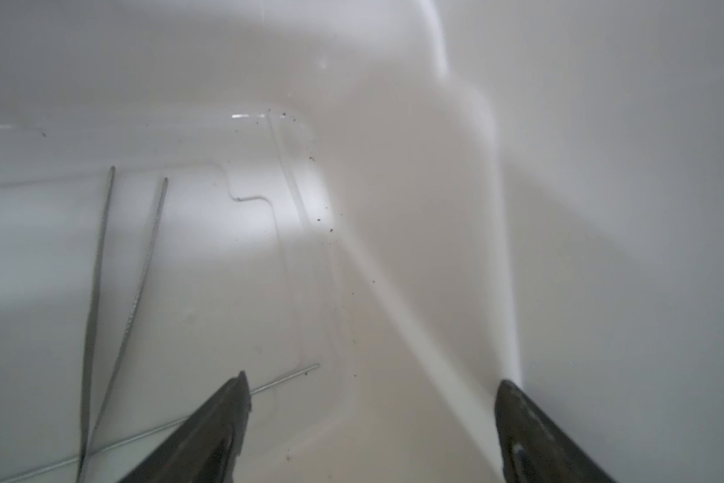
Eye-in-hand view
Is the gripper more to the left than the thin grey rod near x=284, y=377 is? No
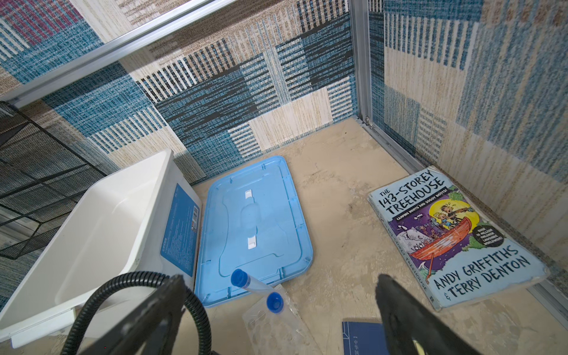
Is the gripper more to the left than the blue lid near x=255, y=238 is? No
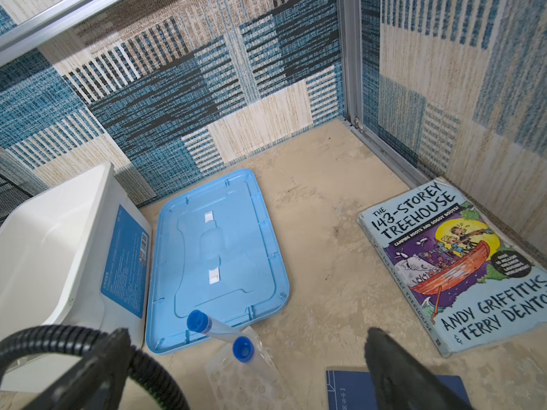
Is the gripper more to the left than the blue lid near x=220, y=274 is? No
